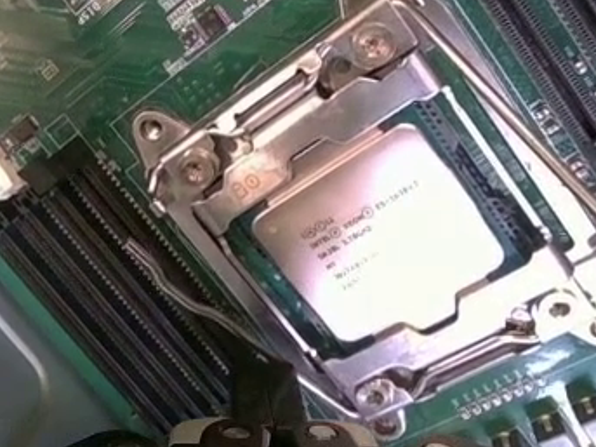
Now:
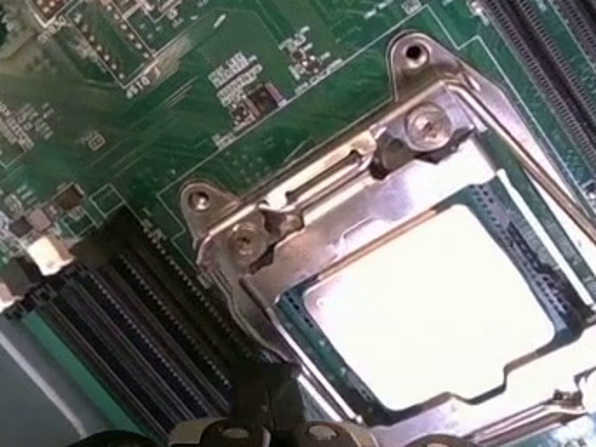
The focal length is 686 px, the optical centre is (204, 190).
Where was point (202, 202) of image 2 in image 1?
[155, 132]
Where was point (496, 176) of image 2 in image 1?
[441, 93]
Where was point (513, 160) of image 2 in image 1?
[460, 79]
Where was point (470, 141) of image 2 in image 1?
[414, 57]
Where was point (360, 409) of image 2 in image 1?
[315, 343]
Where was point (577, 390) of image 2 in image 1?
[530, 319]
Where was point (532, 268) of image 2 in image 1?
[482, 192]
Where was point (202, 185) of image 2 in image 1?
[154, 113]
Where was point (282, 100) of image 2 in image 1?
[231, 22]
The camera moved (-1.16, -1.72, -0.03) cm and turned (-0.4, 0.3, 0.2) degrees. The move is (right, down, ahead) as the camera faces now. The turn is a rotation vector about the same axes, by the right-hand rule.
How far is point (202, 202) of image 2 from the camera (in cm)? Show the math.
Same point in image 1: (155, 132)
Lens distortion: small
Without the rotation = (155, 132) rotated by (0.4, -0.3, -0.2) degrees = (151, 127)
Parallax in y = 127 - 202 = -75 px
Pixels from centre = 127 - 190 = -63 px
Depth = (focal length * move down - pixels from centre * move ahead) / parallax = (686 * (-1.72) - (-63) * (-0.03)) / (-75) = (-1179.92 - 1.89) / (-75) = -1181.81 / (-75) = 15.8 cm
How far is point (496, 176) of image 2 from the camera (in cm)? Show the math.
Same point in image 1: (441, 93)
Lens distortion: small
Without the rotation = (441, 93) rotated by (0.4, -0.3, -0.2) degrees = (437, 87)
Parallax in y = 87 - 176 = -89 px
Pixels from centre = 87 - 190 = -103 px
Depth = (focal length * move down - pixels from centre * move ahead) / parallax = (686 * (-1.72) - (-103) * (-0.03)) / (-89) = (-1179.92 - 3.09) / (-89) = -1183.01 / (-89) = 13.3 cm
